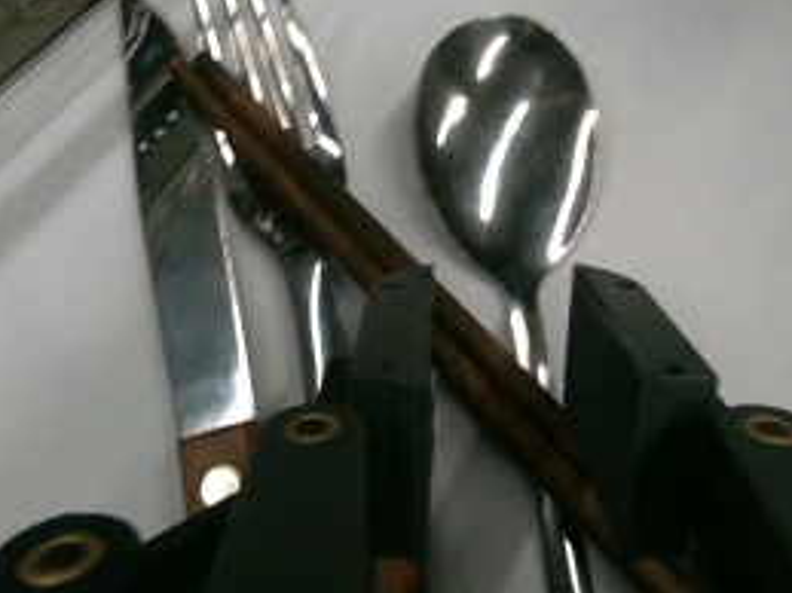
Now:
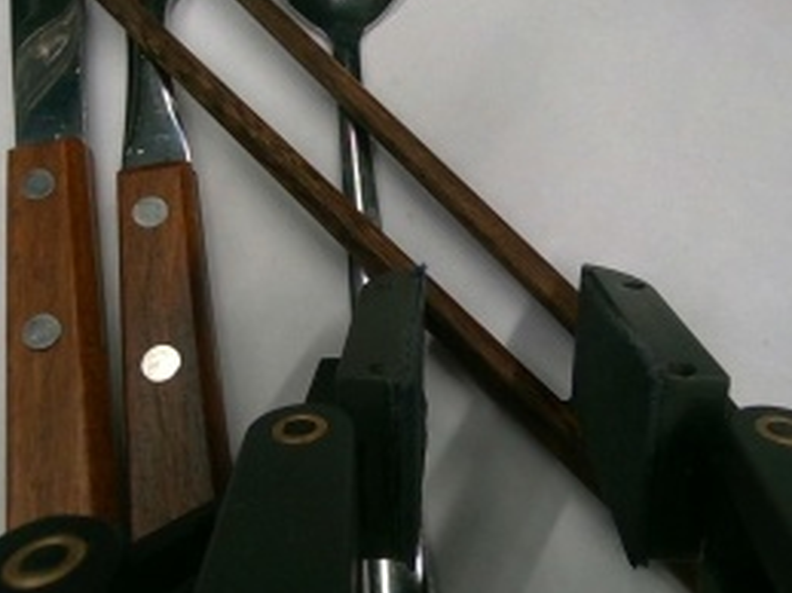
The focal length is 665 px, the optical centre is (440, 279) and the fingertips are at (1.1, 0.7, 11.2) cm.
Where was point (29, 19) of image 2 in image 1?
[175, 263]
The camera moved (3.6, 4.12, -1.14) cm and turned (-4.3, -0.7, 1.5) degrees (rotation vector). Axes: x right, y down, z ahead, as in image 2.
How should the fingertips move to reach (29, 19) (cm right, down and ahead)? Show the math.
Same point in image 1: (175, 263)
Lens distortion: small
Without the rotation = (175, 263) rotated by (4.3, 0.7, -1.5) degrees = (182, 220)
Parallax in y = 220 − 19 = 201 px
Pixels from centre = 220 − 279 = -59 px
Depth = (focal length × move down − pixels from centre × move ahead) ÷ parallax = (665 × 4.12 − (-59) × (-1.14)) ÷ 201 = (2739.8 − 67.26) ÷ 201 = 2672.54 ÷ 201 = 13.3 cm
Right of the camera = (x − centre x) × depth ÷ focal length = (29 − 440) × 13.3 ÷ 665 = -8.2 cm
Down from the camera = (y − centre y) × depth ÷ focal length = (19 − 279) × 13.3 ÷ 665 = -5.2 cm
Offset = (right, down, depth) − fingertips = (-8.2, -5.2, 13.3) − (1.1, 0.7, 11.2) = (-9.3, -5.9, 2.1) cm
Would closing now pinch that exact spot? no
